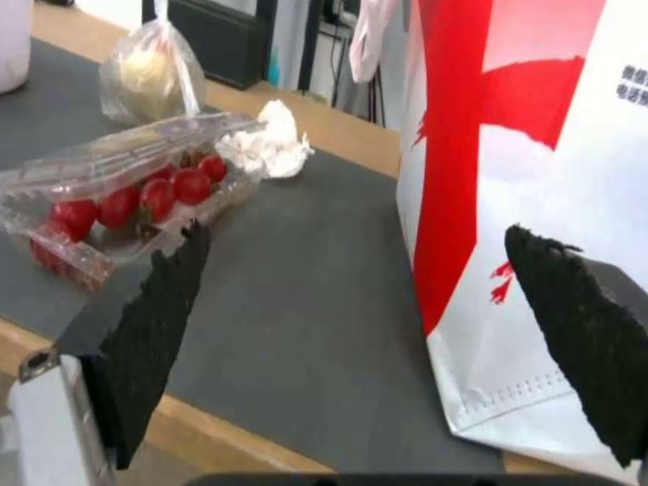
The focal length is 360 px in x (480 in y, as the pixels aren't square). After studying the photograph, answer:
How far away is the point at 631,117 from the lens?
0.158 metres

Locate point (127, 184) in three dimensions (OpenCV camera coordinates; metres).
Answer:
(-0.143, -0.032, 0.263)

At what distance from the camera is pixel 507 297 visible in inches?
7.69

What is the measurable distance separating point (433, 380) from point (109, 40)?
755mm

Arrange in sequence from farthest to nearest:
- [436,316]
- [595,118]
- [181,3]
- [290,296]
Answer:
[181,3] → [290,296] → [436,316] → [595,118]

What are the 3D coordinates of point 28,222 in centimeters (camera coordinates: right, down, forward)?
(-19.0, -1.0, 23.2)

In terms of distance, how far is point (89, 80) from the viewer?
50.4 cm

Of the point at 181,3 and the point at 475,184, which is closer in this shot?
the point at 475,184

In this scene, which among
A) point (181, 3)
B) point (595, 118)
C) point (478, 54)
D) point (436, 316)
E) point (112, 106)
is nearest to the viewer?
point (595, 118)

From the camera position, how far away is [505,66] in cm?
18.8

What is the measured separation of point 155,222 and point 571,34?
279mm

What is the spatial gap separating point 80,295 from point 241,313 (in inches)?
4.06

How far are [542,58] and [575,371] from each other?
0.130 metres

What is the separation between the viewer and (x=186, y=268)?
111 mm

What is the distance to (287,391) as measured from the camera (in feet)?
0.747

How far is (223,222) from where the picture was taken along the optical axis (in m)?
0.341

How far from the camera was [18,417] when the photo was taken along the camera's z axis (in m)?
0.062

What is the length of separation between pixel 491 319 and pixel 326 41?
1.807m

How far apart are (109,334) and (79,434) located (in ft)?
0.061

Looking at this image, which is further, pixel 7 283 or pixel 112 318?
pixel 7 283

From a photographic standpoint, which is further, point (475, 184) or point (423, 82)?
point (423, 82)

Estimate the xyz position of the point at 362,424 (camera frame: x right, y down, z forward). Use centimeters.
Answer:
(2.3, 8.3, 22.1)

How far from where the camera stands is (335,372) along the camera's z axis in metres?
0.249
